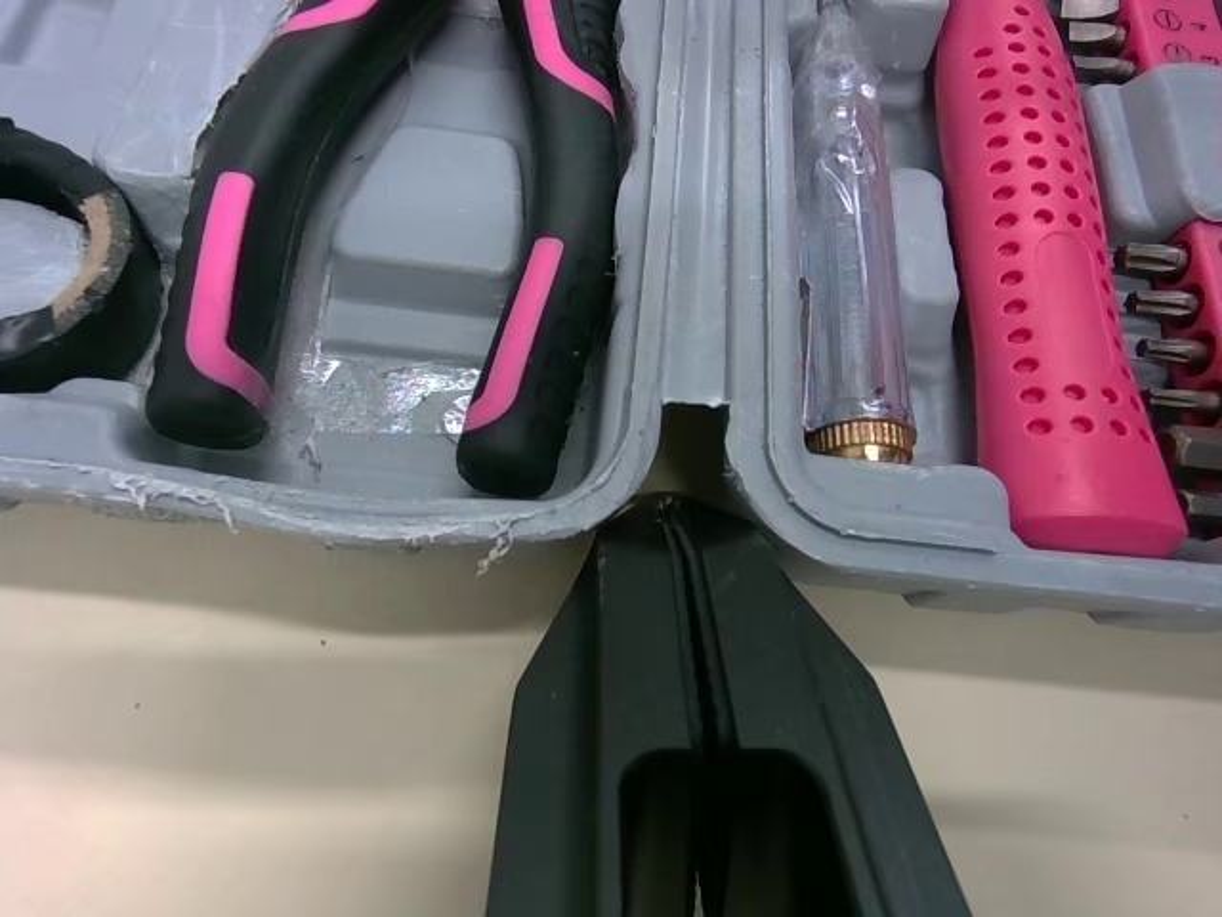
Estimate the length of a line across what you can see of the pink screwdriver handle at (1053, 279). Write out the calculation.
Physical size ~ 1.9 cm
Opposite edges: (964, 302), (1110, 266)
Size in pixels = sqrt((1110 - 964)**2 + (302 - 266)**2) = 150 px
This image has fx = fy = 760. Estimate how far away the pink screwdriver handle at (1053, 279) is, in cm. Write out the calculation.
Distance = focal length * physical size / size in pixels = 760 * 1.9 / 150 = 9.6 cm
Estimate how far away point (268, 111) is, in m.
0.097
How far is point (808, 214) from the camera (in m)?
0.106
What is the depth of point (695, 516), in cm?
8.5
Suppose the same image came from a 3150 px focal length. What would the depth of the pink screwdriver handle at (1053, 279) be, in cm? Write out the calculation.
Distance = focal length * physical size / size in pixels = 3150 * 1.9 / 150 = 39.9 cm
